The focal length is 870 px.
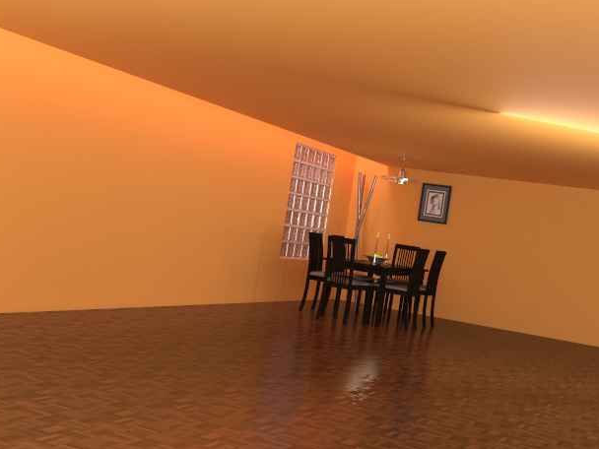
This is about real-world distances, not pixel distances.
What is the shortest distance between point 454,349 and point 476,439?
135 inches

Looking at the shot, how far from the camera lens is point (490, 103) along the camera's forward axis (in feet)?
16.4

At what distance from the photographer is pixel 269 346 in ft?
19.9

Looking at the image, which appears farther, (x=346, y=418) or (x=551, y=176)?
(x=551, y=176)

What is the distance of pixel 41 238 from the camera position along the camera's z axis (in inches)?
241

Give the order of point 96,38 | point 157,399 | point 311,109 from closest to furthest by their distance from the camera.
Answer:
point 157,399 < point 96,38 < point 311,109

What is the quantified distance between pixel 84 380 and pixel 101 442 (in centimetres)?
104

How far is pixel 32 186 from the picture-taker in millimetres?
5987

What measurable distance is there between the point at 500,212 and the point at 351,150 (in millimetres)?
2036

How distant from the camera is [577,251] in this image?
959cm

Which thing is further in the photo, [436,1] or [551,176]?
[551,176]

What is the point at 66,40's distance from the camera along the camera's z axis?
511 centimetres

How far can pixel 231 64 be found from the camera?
5.03 meters

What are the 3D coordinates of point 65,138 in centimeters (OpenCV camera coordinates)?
(-163, -60, 622)

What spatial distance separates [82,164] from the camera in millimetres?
6402

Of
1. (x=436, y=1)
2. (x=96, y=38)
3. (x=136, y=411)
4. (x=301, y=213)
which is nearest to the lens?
(x=436, y=1)

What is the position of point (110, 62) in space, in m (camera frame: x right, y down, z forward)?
(-1.20, -1.03, 5.68)

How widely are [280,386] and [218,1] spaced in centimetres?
208

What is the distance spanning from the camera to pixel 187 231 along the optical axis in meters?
7.72

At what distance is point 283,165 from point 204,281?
5.62 ft

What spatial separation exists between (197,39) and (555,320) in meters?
6.52

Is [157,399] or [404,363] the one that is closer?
[157,399]

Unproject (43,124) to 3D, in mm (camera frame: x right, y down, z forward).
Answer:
(-1715, -671, 6013)
